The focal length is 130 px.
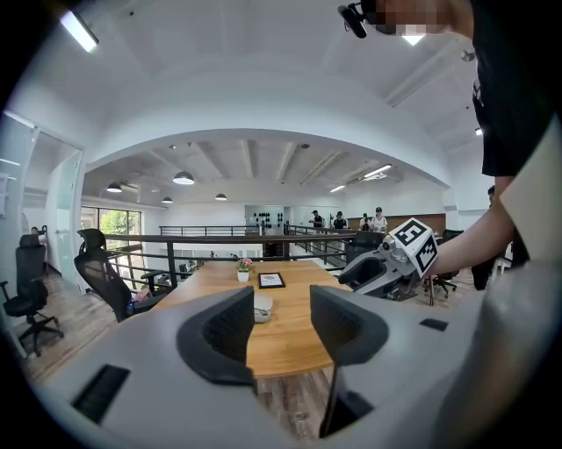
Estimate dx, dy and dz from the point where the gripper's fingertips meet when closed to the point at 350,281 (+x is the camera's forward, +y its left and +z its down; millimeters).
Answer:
(140, -139, 71)

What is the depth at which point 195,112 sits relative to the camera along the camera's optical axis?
112.3 centimetres

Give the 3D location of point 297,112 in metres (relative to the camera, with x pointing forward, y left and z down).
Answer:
(1.311, -0.187, -1.324)

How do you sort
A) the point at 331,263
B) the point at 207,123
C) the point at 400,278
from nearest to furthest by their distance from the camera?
the point at 400,278 → the point at 207,123 → the point at 331,263

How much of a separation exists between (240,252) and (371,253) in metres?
6.18

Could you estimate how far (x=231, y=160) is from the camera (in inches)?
187.52

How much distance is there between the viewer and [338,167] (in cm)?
487.1

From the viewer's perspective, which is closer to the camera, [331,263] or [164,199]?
[331,263]

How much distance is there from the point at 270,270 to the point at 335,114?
6.632 feet

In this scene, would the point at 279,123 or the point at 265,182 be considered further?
the point at 265,182

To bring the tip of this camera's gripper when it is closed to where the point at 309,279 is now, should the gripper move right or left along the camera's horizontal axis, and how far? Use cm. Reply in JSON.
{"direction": "right", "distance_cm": 17.5}

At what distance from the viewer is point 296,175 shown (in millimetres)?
6112

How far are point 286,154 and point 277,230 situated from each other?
11.465 feet

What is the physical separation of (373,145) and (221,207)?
6341 mm

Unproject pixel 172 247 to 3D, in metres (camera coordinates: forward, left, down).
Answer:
(1.191, 1.185, 0.271)

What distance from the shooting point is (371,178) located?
14.122 feet

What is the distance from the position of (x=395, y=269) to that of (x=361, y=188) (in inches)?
264.59

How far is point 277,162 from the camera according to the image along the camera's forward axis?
5.11 meters

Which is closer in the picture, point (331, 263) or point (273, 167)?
point (331, 263)

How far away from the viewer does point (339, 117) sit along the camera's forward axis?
1.40 m

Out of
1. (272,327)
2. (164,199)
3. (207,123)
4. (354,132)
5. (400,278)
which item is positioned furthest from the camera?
(164,199)

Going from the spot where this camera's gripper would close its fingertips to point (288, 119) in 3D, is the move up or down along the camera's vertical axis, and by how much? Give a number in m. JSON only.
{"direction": "up", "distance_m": 1.247}

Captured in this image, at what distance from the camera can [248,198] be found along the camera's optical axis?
6176 mm

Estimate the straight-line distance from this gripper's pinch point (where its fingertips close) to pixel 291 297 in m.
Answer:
0.59

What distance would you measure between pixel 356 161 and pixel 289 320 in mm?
5349

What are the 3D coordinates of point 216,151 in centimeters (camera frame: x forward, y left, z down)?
(398.5, 225.0, -248.5)

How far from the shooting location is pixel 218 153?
4.18 metres
